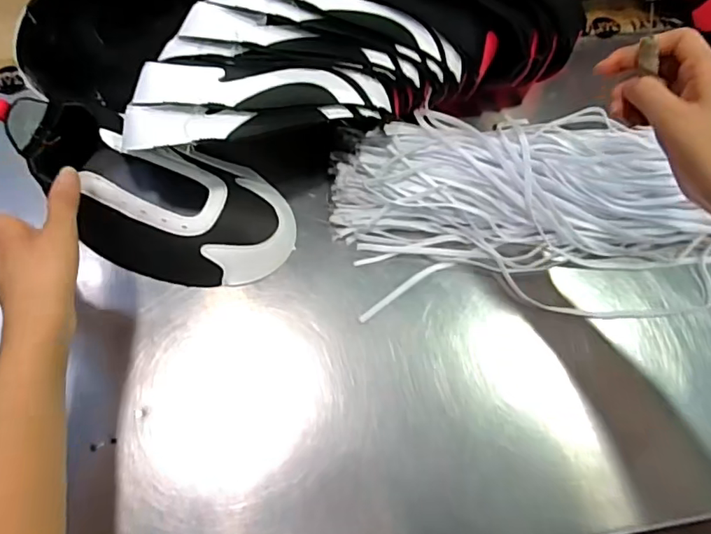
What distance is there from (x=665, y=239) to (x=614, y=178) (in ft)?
0.256

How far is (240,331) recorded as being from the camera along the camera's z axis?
481 mm

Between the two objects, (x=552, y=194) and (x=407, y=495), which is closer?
(x=407, y=495)

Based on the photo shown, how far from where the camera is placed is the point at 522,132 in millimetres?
520

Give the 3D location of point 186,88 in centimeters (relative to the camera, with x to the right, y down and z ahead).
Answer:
(-13.8, -14.6, 40.5)

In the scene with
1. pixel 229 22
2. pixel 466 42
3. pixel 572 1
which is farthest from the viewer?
pixel 572 1

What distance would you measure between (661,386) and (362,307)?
0.881 feet

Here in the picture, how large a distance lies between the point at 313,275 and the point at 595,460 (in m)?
0.278

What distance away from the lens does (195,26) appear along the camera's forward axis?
1.413 ft

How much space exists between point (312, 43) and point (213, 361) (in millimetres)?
288

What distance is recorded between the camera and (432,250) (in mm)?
507

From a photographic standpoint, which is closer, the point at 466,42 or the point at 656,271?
the point at 466,42

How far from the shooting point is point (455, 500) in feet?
1.482

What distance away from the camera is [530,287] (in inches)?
20.05

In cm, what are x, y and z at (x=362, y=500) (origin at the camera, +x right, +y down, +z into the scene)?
(0.4, 18.0, 45.1)

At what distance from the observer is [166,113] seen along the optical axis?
40.5 cm

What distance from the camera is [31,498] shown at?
32.4 cm

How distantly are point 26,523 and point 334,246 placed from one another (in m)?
0.302

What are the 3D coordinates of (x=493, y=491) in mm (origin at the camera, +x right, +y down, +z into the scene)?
(107, 173, 453)

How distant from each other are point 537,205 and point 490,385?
0.167 metres

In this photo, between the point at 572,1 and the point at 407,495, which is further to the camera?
the point at 572,1

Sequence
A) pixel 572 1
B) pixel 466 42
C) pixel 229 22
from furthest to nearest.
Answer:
pixel 572 1 → pixel 466 42 → pixel 229 22

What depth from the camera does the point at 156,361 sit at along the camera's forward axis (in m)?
0.460
